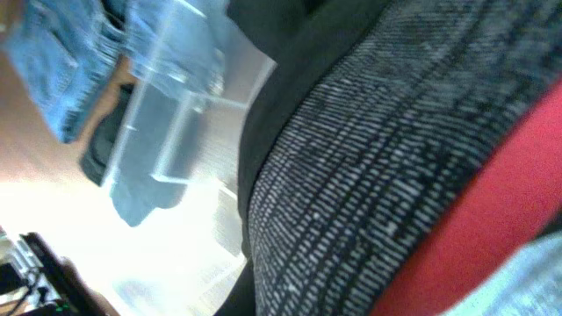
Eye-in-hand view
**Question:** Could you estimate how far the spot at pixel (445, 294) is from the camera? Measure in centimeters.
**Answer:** approximately 4.6 centimeters

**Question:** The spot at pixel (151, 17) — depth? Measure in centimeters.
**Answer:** approximately 34.6 centimeters

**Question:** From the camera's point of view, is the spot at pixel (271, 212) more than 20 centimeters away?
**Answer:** no

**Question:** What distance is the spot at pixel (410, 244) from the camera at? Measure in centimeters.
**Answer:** approximately 4.7 centimeters

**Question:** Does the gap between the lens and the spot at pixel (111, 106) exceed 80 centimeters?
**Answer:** no

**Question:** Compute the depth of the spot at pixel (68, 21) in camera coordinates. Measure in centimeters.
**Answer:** approximately 45.5 centimeters

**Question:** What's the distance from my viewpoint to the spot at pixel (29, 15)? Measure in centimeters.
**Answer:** approximately 49.6 centimeters

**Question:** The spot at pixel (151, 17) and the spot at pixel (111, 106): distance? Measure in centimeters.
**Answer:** approximately 18.6 centimeters

